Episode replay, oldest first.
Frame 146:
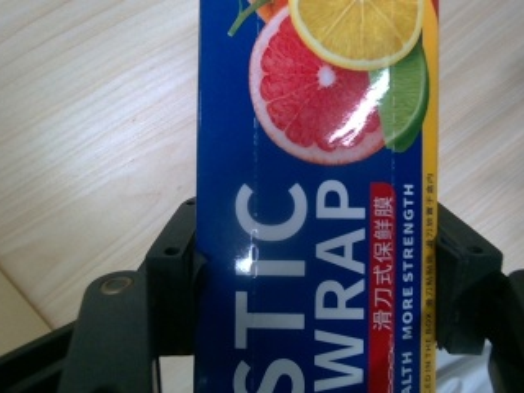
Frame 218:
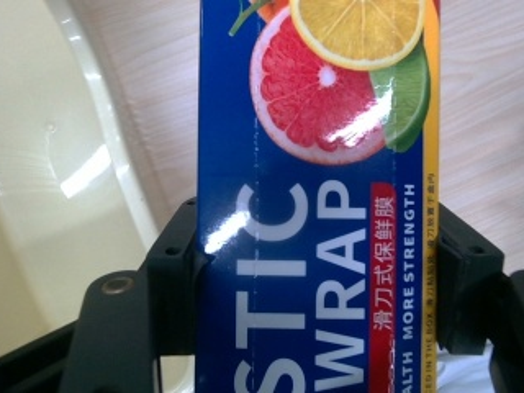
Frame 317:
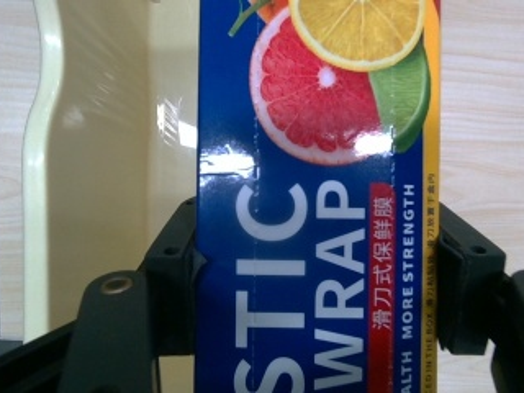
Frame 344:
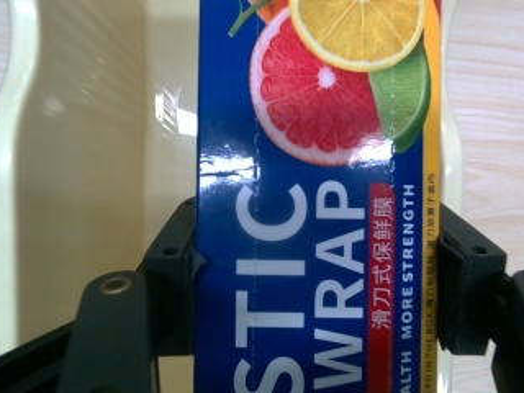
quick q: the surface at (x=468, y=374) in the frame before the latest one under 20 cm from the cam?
No

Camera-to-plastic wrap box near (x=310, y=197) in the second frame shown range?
7.8 cm

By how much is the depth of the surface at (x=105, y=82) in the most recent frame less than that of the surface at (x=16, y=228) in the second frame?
12.5 cm

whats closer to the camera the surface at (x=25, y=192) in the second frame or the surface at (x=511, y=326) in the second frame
The surface at (x=511, y=326) in the second frame

